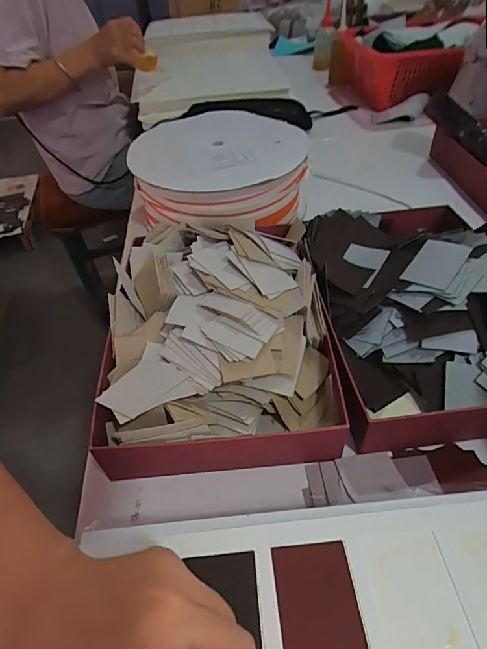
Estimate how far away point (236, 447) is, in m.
0.37
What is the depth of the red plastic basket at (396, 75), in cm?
91.5
